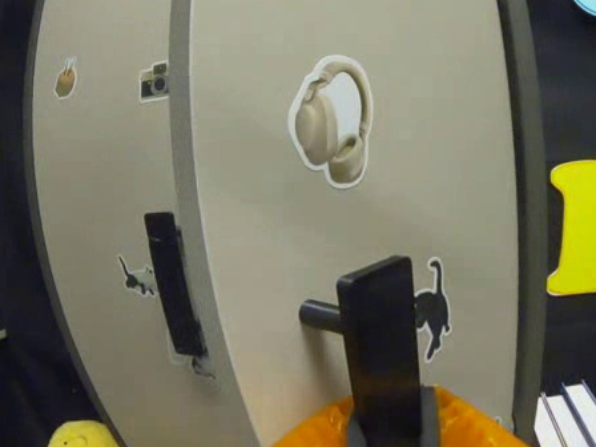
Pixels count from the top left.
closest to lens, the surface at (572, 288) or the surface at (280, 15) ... the surface at (280, 15)
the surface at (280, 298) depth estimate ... 0.134 metres
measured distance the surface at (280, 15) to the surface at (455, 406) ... 0.159 metres
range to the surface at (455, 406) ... 0.122 metres
